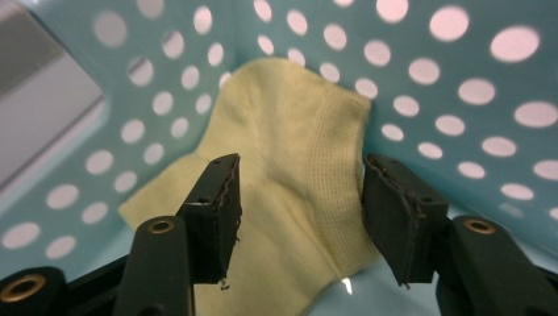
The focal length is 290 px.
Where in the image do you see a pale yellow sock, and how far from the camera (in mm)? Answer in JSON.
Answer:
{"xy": [290, 132], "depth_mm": 107}

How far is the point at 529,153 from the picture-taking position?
83mm

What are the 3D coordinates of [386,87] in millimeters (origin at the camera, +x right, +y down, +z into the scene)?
(36, -24, 96)

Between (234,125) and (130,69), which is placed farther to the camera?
(234,125)

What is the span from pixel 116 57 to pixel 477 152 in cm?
11.8

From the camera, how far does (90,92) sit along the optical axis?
5.99 inches

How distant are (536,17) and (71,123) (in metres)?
0.19

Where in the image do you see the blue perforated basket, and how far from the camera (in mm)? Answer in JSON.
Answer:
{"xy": [461, 65], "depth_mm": 77}

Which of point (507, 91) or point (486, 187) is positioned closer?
point (507, 91)

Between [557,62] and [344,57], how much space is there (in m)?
0.05

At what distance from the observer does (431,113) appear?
9.3cm

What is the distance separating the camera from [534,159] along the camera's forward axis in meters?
0.08

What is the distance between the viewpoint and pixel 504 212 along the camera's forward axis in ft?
0.34

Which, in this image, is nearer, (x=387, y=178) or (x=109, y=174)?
(x=387, y=178)

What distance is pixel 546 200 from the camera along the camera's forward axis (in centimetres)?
9.1

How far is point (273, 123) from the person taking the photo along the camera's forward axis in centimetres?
11.3

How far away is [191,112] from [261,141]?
1.26 inches

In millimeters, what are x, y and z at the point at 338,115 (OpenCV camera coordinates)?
(22, -15, 104)

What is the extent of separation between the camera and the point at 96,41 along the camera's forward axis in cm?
7.9
